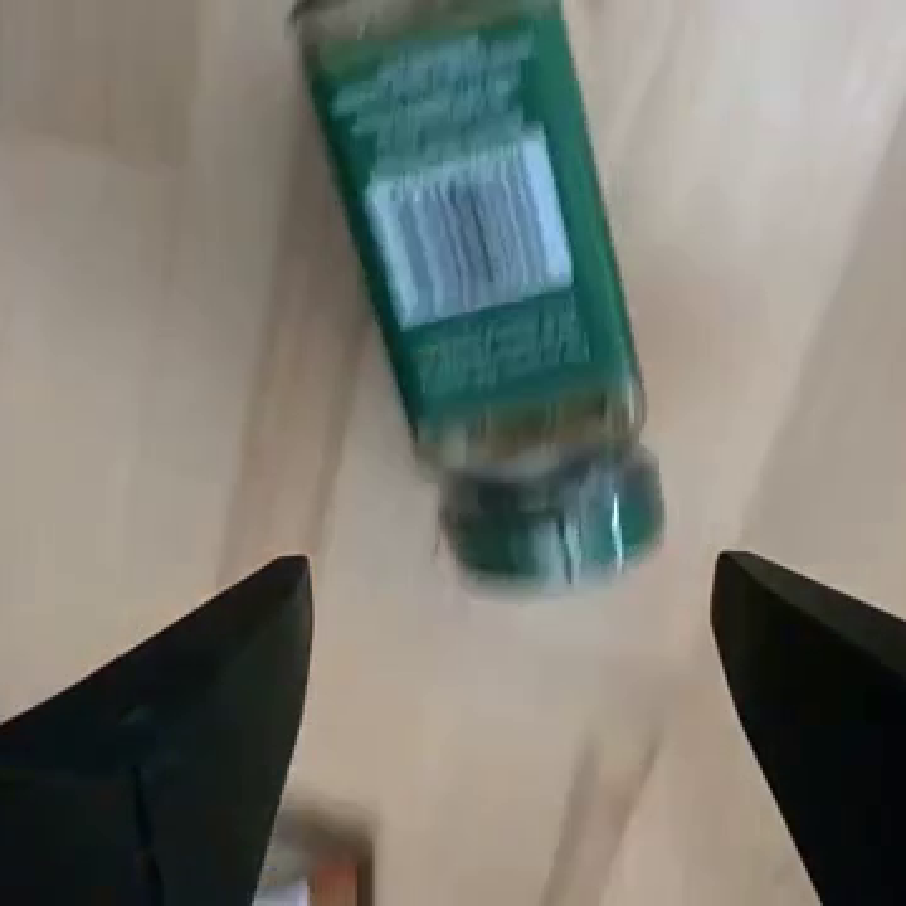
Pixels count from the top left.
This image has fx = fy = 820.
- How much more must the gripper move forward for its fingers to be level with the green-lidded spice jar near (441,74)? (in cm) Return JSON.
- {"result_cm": 4.1}
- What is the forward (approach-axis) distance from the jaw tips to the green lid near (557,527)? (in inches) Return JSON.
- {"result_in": 1.5}
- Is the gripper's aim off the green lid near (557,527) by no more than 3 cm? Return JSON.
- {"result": true}
